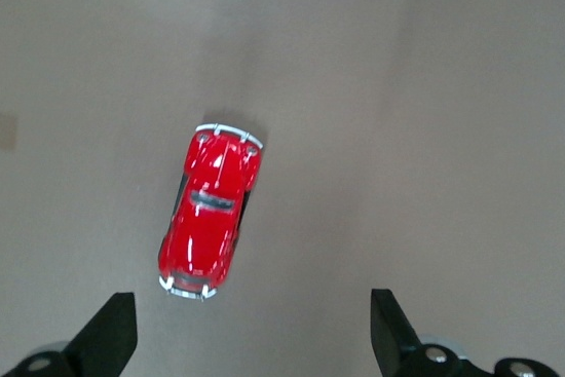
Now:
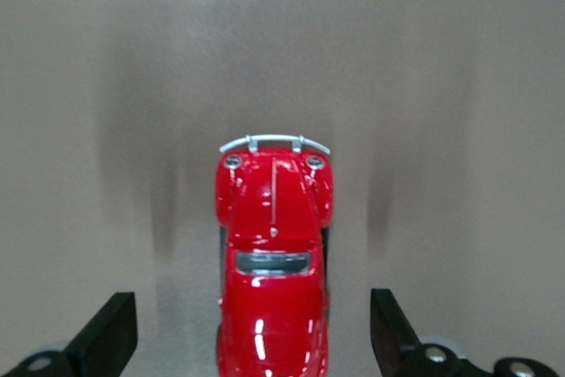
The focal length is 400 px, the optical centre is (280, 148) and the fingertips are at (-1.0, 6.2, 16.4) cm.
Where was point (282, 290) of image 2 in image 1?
[212, 219]
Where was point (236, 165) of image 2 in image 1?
[204, 140]
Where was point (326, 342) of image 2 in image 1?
[229, 259]
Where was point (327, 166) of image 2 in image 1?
[258, 155]
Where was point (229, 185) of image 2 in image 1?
[197, 151]
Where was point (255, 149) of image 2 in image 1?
[217, 134]
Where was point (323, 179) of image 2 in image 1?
[253, 162]
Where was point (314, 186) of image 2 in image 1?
[247, 165]
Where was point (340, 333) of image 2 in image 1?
[240, 256]
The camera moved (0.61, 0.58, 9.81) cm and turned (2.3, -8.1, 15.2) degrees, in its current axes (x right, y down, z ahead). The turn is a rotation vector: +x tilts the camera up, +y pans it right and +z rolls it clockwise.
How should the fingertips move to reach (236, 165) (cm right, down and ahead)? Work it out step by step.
Same point in image 1: (204, 140)
Lens distortion: small
Corrected for the turn = (204, 140) rotated by (-2.3, 8.1, -15.2) degrees = (263, 168)
Disparity in x = 263 - 236 = 27 px
Pixels from centre = 263 - 280 = -17 px
Depth = (focal length * move right - pixels from centre * move ahead) / disparity = (400 * 0.61 - (-17) * 9.81) / 27 = (244 - (-166.77)) / 27 = 410.77 / 27 = 15.2 cm
Right of the camera = (x - centre x) * depth / focal length = (236 - 280) * 15.2 / 400 = -1.7 cm
Down from the camera = (y - centre y) * depth / focal length = (165 - 148) * 15.2 / 400 = 0.6 cm
Offset = (right, down, depth) - fingertips = (-1.7, 0.6, 15.2) - (-1.0, 6.2, 16.4) = (-0.7, -5.6, -1.2) cm
Between the fingers? no
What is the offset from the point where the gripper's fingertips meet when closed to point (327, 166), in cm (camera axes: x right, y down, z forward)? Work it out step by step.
Same point in image 1: (258, 155)
Lens distortion: small
Corrected for the turn = (258, 155) rotated by (-2.3, 8.1, -15.2) degrees = (319, 169)
Disparity in x = 319 - 327 = -8 px, too small to triangulate
Estimated depth: about 14.8 cm
Right of the camera = (x - centre x) * depth / focal length = (327 - 280) * 14.8 / 400 = 1.7 cm
Down from the camera = (y - centre y) * depth / focal length = (166 - 148) * 14.8 / 400 = 0.7 cm
Offset = (right, down, depth) - fingertips = (1.7, 0.7, 14.8) - (-1.0, 6.2, 16.4) = (2.7, -5.5, -1.6) cm
Between the fingers? no
